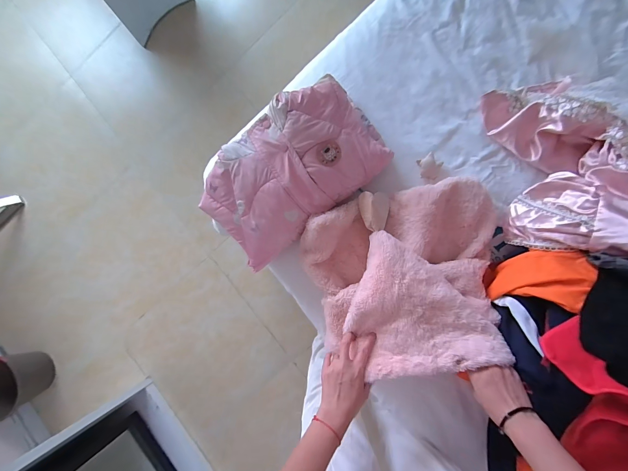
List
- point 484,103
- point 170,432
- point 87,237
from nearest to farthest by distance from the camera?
point 484,103 < point 170,432 < point 87,237

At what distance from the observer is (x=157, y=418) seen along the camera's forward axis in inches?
47.00

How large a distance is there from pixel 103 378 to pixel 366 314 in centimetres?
134.7

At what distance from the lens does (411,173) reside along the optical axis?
0.616 meters

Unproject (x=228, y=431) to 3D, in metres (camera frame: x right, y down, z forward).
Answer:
(-0.380, 0.871, 1.220)

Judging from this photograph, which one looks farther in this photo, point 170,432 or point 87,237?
point 87,237

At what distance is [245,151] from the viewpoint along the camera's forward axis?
1.858ft

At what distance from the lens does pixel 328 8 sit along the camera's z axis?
1199 mm

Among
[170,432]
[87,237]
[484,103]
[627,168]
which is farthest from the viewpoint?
[87,237]

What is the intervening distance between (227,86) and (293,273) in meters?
1.043

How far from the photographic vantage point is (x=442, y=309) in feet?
1.654

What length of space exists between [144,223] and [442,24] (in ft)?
4.200

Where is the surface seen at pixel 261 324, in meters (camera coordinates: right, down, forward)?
(-0.240, 0.404, 1.246)

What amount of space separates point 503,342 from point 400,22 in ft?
2.310

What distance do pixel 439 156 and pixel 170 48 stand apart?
1.287m

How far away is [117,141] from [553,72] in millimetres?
1569

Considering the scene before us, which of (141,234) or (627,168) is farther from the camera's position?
(141,234)

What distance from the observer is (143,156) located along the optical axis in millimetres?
1255

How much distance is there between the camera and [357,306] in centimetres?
53.3

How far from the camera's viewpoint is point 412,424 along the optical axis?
608 mm

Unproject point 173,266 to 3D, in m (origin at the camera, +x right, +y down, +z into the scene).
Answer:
(-0.617, 0.138, 1.210)

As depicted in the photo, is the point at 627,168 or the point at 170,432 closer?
the point at 627,168

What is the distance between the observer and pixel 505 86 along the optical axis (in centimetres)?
60.2
